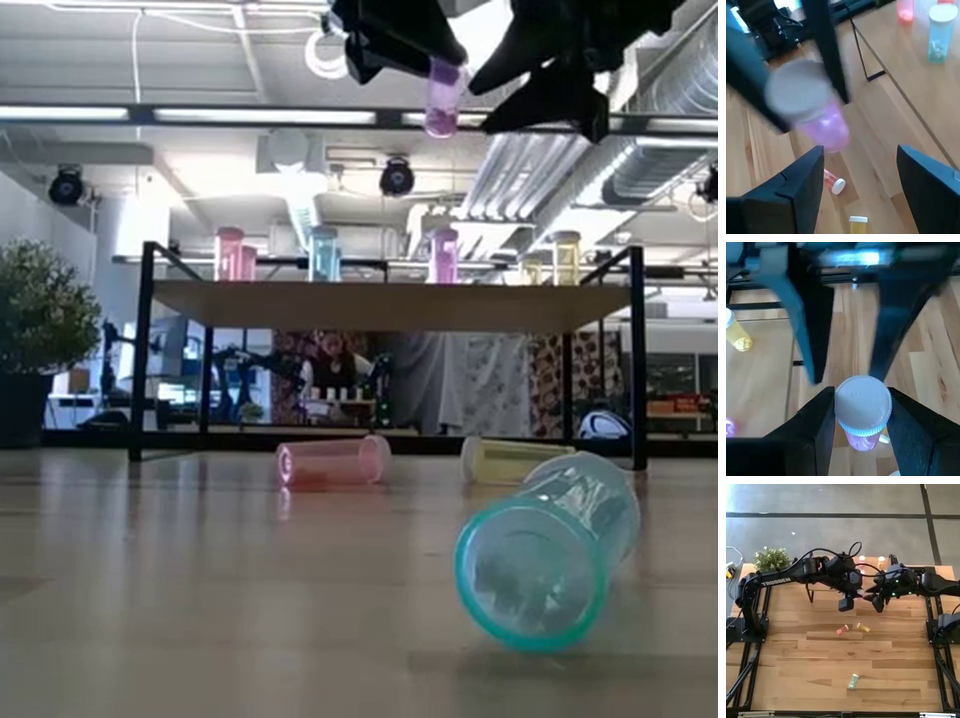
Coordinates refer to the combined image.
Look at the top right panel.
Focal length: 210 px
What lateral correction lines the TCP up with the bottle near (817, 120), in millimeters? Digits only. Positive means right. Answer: -23
